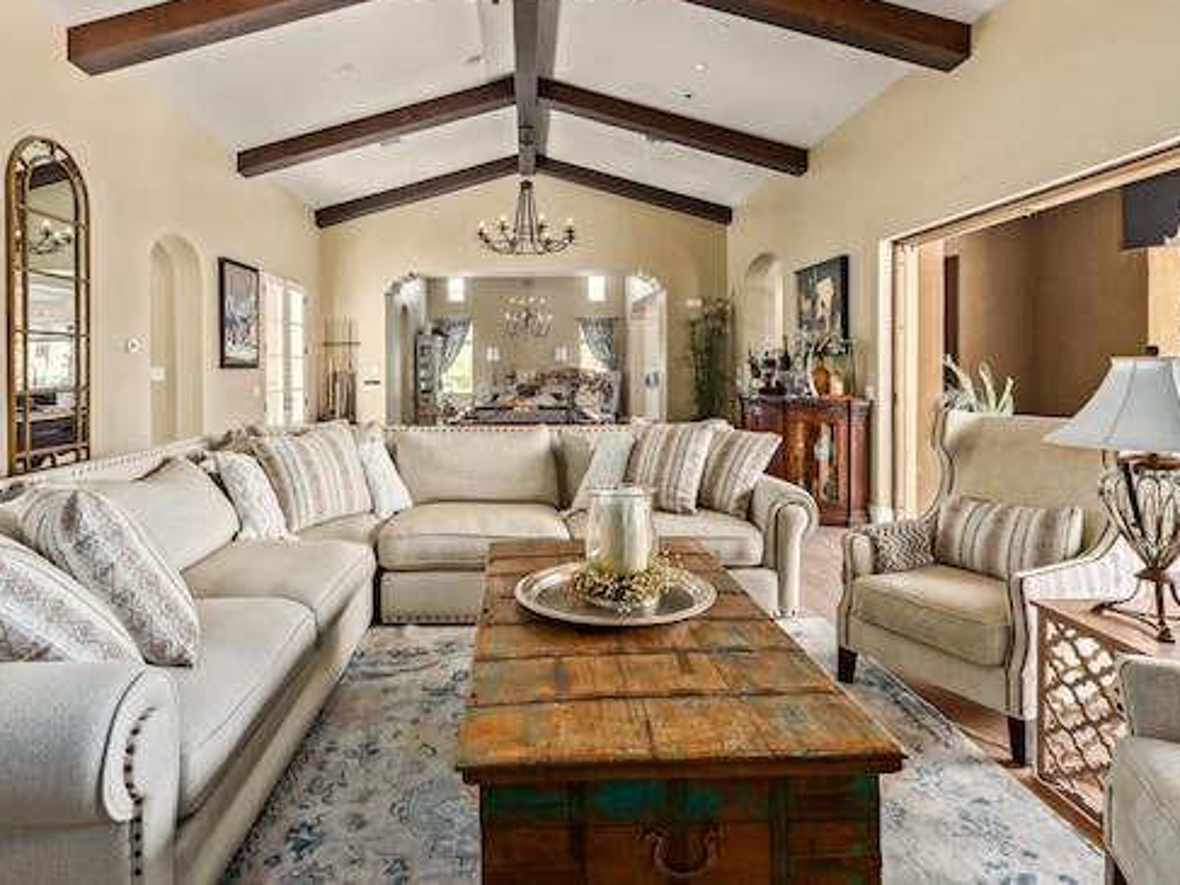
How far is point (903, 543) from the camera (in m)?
2.770
